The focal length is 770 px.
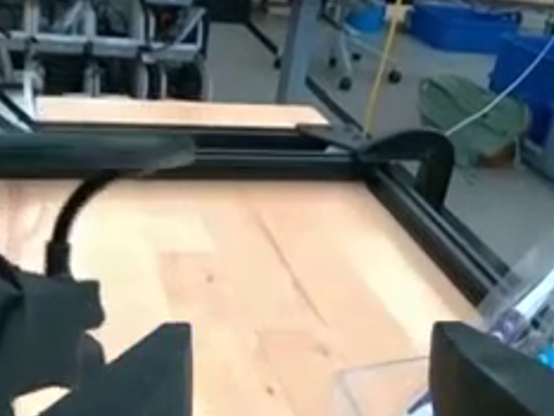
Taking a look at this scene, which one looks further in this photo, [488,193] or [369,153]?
[488,193]

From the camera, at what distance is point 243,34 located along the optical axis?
4053mm

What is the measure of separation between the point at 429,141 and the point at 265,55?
316.8cm

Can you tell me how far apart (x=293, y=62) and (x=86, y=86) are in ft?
2.598

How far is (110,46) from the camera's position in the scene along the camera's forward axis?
7.124 feet

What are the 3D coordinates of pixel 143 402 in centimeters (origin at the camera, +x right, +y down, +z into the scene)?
(-1.4, 2.0, 7.7)

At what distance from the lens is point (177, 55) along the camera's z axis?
225.7cm

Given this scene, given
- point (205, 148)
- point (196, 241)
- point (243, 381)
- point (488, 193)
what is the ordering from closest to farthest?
point (243, 381) < point (196, 241) < point (205, 148) < point (488, 193)

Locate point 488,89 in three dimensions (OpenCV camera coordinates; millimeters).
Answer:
(919, -518, 3423)

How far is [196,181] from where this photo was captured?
2.089ft

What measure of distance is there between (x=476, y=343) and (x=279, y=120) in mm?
666

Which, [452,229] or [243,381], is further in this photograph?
[452,229]

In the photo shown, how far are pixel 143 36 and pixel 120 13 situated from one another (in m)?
0.096

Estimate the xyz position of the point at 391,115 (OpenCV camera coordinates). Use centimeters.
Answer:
(49.6, -40.6, 342.2)

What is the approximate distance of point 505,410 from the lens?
0.083 meters

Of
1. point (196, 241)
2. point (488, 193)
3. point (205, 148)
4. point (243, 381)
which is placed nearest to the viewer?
point (243, 381)

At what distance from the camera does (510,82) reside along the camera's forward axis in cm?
334.2

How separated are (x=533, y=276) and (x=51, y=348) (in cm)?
18.6

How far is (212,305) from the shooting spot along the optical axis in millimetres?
482

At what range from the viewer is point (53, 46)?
6.935 ft

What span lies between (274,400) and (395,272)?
0.178 metres

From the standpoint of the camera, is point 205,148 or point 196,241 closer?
point 196,241

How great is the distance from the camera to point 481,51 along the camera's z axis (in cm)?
393.6
